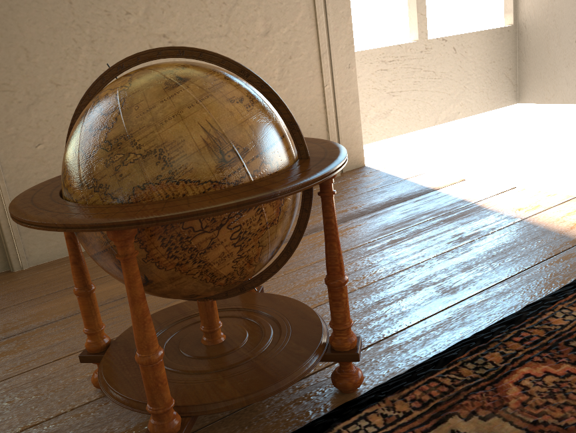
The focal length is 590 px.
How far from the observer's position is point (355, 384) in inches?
93.6

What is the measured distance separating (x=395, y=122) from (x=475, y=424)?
19.6 feet

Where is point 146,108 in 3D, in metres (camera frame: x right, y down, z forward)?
(-0.46, -0.35, 1.91)

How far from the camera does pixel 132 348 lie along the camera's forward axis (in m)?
2.51

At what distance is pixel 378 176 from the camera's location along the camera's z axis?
584 cm

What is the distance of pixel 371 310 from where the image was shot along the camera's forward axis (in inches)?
122

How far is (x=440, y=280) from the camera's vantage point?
335 centimetres

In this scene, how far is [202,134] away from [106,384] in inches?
42.7

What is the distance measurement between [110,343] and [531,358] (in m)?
1.81

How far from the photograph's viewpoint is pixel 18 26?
13.7ft

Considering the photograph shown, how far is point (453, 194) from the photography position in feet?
16.1

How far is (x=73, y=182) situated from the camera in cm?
198

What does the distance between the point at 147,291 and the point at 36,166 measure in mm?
2740

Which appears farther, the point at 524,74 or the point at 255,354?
the point at 524,74

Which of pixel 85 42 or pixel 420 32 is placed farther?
pixel 420 32

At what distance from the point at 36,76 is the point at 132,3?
3.09 feet

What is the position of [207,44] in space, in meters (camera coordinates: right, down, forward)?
(-0.69, -1.46, 5.00)

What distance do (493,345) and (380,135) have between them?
17.3 feet

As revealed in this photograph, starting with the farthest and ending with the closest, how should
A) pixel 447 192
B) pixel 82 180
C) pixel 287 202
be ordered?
pixel 447 192
pixel 287 202
pixel 82 180

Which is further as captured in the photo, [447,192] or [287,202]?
[447,192]

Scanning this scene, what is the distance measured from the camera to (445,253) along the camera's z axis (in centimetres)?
372

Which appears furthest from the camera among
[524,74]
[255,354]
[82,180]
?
[524,74]

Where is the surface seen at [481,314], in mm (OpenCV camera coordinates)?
(951, 482, 2915)
